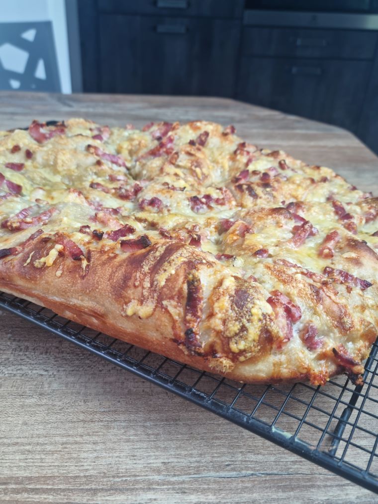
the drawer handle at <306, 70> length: 0.13 m
